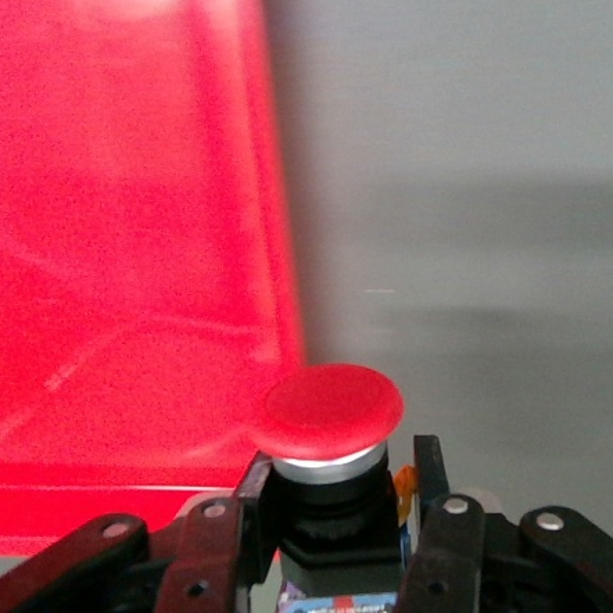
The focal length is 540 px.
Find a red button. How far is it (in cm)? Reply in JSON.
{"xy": [333, 412], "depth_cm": 12.2}
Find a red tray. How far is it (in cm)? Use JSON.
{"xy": [92, 254], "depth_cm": 25.7}
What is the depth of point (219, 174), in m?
0.237
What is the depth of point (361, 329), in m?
0.262
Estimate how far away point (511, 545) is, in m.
0.111
